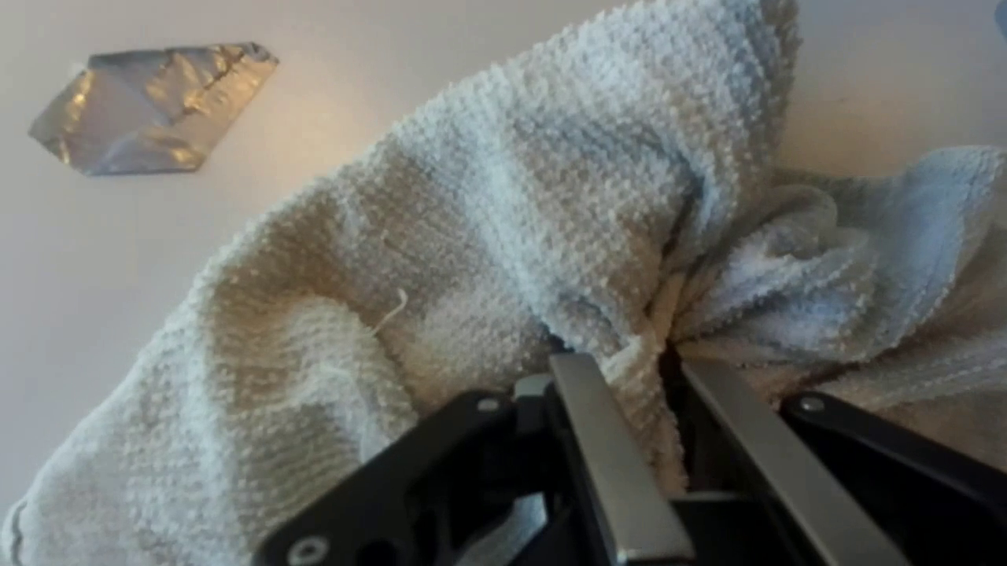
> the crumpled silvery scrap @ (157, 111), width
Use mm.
38 mm
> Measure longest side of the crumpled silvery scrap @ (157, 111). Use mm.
64 mm
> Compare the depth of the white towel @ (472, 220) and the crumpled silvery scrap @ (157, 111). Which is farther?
The crumpled silvery scrap
